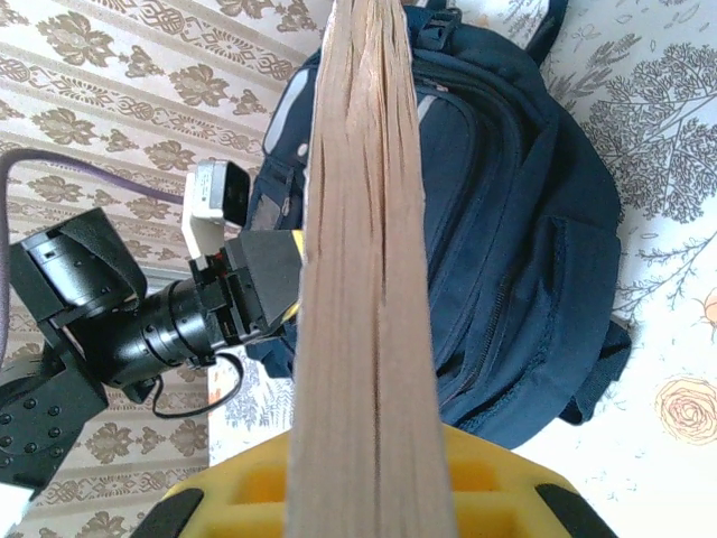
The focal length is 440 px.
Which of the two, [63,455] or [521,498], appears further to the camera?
[63,455]

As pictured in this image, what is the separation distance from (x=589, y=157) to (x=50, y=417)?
35.8cm

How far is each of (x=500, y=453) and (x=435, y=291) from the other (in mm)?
180

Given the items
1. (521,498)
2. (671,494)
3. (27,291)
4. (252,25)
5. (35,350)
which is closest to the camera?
(521,498)

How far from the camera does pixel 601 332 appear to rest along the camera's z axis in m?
0.240

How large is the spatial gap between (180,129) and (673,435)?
0.634 meters

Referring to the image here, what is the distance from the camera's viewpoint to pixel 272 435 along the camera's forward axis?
23.52 inches

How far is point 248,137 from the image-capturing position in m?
0.648

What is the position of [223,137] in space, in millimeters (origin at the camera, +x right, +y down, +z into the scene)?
(-203, -193, 639)

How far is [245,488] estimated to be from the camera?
0.204 feet

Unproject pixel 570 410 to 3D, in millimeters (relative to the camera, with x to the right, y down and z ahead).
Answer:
(129, 88, 269)

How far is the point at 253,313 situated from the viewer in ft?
0.869

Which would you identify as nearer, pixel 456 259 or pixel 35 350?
pixel 456 259

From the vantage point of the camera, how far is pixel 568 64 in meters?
0.310

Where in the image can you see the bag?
[504,223]

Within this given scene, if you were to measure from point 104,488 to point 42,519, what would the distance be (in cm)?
8.7

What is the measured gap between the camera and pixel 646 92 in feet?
0.864

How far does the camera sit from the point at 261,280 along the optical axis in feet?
0.852
